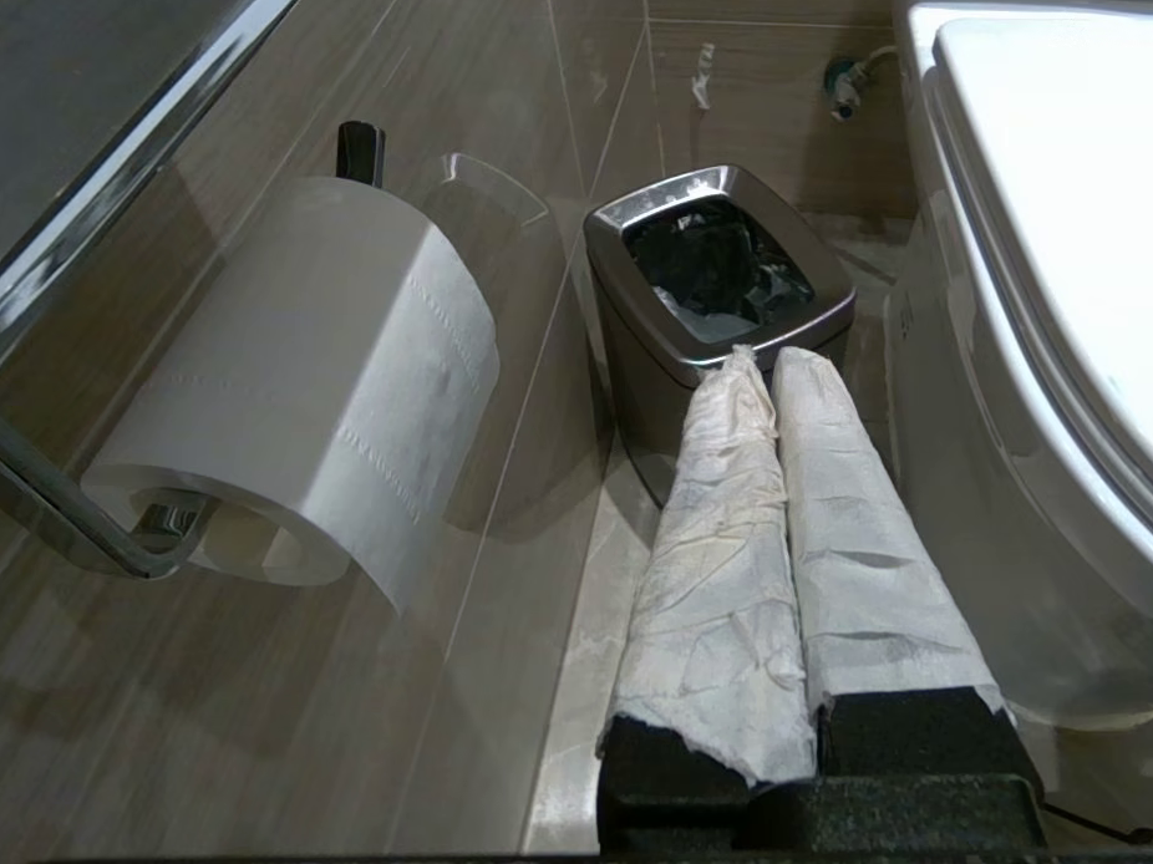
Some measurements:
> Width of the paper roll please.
86 mm
